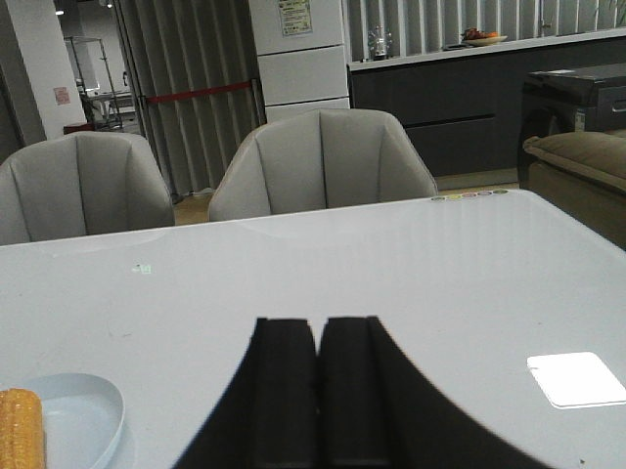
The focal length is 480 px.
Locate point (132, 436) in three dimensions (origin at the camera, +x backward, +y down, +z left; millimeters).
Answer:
(-401, 176, 146)

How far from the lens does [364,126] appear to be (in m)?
1.034

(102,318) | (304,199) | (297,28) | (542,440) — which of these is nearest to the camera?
(542,440)

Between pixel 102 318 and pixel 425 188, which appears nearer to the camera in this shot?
pixel 102 318

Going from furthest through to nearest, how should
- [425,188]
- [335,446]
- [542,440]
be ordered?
1. [425,188]
2. [542,440]
3. [335,446]

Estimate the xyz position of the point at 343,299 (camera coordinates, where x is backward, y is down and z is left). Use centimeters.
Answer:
(-57.7, 9.1, -4.1)

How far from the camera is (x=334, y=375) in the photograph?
0.096 meters

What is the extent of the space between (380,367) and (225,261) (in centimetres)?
65.5

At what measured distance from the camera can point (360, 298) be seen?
574 mm

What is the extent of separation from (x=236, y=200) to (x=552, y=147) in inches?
41.42

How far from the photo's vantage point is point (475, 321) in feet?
1.643

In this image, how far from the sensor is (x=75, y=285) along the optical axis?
0.713 metres

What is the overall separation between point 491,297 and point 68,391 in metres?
0.446

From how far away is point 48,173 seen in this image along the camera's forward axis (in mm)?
1171

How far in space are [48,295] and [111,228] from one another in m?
0.507

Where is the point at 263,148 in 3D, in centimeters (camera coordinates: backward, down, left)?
(-104.6, -16.4, 10.1)

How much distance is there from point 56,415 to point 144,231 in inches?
20.19

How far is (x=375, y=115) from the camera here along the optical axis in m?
1.051

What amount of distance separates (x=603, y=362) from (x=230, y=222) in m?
0.647

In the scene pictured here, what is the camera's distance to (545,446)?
1.127 feet

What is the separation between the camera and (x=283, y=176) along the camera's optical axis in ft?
3.436

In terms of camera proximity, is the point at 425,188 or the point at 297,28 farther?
the point at 297,28
